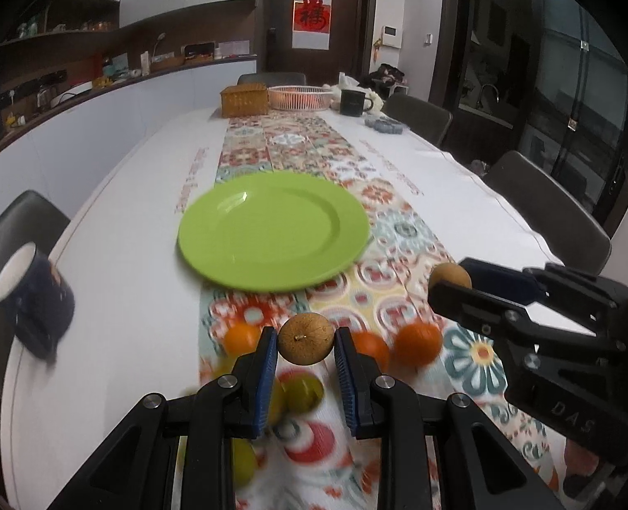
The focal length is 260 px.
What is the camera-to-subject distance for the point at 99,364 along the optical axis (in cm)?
15.3

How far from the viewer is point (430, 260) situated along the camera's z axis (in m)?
0.280

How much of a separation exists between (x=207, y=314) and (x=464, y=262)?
20.6cm

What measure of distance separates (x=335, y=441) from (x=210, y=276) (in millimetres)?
170

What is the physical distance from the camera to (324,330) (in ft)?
0.366

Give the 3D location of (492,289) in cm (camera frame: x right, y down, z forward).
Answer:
(10.4, 1.8, 12.1)

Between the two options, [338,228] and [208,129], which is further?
[208,129]

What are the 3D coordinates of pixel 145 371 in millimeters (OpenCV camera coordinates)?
(-140, 95, 160)

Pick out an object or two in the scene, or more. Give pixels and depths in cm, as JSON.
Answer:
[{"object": "plate", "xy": [273, 233], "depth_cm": 28.8}, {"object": "desk", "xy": [142, 254], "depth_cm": 25.8}, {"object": "fruit", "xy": [306, 338], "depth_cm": 10.8}]

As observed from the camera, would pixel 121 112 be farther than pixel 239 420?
Yes

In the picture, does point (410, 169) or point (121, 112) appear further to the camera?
point (121, 112)

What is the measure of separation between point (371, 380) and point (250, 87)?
96.0cm

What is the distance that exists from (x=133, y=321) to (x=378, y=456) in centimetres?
23.9

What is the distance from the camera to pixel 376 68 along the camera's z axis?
1.791m

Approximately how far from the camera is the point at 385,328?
211 mm

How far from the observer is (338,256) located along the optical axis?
0.817 ft

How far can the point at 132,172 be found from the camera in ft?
1.424

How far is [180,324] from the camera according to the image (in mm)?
198
